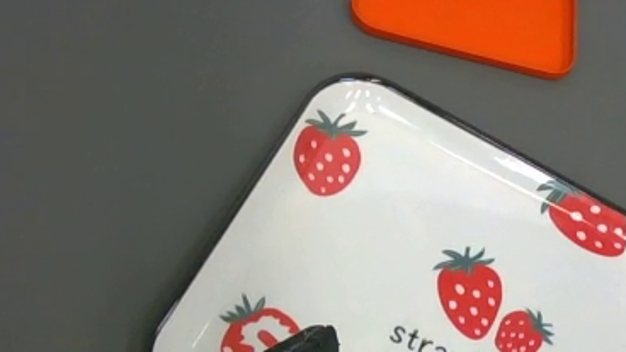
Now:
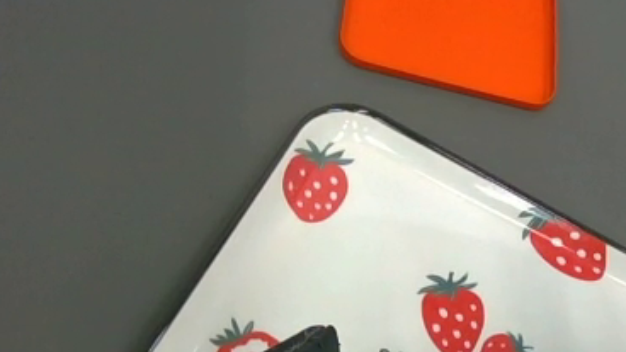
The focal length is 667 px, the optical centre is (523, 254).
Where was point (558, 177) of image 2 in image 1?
[578, 149]
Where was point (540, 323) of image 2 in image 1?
[559, 300]
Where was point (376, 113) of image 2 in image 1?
[389, 82]
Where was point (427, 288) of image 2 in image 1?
[443, 263]
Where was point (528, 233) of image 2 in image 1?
[546, 207]
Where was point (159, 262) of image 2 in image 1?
[167, 237]
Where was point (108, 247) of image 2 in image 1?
[115, 221]
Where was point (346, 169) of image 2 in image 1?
[358, 140]
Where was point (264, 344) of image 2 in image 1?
[275, 322]
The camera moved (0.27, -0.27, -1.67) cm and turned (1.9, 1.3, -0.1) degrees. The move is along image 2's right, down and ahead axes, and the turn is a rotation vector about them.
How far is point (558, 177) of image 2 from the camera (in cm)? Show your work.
Match in image 1: (578, 149)
Lens distortion: small
Corrected for the turn = (578, 149) rotated by (-1.9, -1.3, 0.1) degrees = (563, 172)
Disparity in x = 563 - 558 = 5 px, too small to triangulate
Depth: about 55.5 cm
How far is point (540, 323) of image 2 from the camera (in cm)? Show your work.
Match in image 1: (559, 300)
Lens distortion: small
Corrected for the turn = (559, 300) rotated by (-1.9, -1.3, 0.1) degrees = (544, 322)
Disparity in x = 544 - 540 = 4 px, too small to triangulate
Depth: about 49.4 cm
